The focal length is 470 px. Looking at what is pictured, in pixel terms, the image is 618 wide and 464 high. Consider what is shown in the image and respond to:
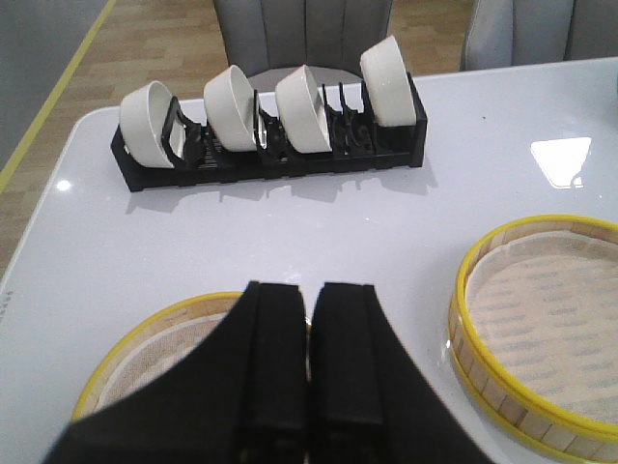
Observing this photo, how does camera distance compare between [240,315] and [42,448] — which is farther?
[42,448]

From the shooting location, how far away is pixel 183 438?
6.2 centimetres

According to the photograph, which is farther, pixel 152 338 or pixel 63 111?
pixel 63 111

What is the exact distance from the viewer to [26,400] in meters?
0.452

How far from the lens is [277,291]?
111 millimetres

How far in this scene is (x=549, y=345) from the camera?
418mm

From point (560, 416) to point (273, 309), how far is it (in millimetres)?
327

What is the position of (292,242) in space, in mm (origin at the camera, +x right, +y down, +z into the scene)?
(-21, 38, 570)

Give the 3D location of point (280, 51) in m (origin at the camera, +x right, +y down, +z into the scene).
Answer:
(-0.088, -0.474, 1.420)

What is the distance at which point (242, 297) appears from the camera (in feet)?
0.343

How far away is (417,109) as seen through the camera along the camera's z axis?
61.1cm

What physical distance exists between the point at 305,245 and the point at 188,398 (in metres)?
0.495

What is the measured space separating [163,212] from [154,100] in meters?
0.145

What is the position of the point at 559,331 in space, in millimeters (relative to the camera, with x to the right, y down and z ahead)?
(224, 108, 428)

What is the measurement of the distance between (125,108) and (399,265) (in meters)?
0.391

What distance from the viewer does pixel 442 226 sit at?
570 mm

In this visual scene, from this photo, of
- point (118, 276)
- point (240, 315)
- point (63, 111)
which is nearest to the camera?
point (240, 315)

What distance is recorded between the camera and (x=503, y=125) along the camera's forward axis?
0.699 meters

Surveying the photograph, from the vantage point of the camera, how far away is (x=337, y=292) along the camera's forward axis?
111 millimetres

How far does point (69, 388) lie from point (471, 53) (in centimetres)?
79.0

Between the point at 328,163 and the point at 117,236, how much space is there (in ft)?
0.938

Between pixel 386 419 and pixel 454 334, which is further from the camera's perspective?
pixel 454 334

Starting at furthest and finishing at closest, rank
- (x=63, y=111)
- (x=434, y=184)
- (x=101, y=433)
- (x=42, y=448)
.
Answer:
(x=63, y=111) > (x=434, y=184) > (x=42, y=448) > (x=101, y=433)
